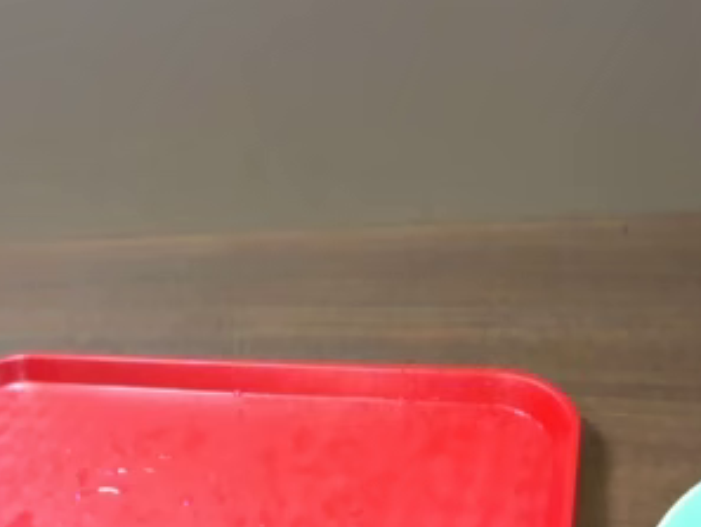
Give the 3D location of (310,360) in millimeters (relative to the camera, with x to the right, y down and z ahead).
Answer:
(-25, 61, 488)

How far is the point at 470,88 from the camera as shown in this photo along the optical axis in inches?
23.23

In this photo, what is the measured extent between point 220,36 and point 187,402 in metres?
0.316

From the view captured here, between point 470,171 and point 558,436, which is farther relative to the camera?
point 470,171

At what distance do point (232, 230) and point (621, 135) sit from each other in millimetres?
350

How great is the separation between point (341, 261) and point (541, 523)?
320 millimetres

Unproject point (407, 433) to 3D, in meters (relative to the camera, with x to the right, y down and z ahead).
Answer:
(0.030, 0.089, 0.404)

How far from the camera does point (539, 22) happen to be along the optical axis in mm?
553

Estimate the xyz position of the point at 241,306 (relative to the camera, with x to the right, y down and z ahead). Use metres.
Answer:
(-0.081, 0.031, 0.573)

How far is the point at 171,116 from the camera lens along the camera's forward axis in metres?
0.676

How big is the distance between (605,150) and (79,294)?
1.449 ft

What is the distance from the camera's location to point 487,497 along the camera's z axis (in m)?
0.352

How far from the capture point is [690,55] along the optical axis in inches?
21.09

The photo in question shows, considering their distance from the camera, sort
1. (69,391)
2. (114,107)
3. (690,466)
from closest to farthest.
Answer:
(690,466) → (69,391) → (114,107)

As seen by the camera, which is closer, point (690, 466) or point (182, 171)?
point (690, 466)

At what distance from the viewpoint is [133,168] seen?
714 millimetres

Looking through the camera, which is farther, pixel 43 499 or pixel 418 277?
pixel 418 277

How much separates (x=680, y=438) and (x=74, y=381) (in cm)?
36.9

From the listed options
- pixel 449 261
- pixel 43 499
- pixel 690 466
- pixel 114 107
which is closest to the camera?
pixel 690 466

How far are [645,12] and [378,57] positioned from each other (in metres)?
0.197

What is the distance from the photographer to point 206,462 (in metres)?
0.410

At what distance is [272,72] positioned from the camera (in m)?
0.629

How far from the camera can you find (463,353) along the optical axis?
0.466 m
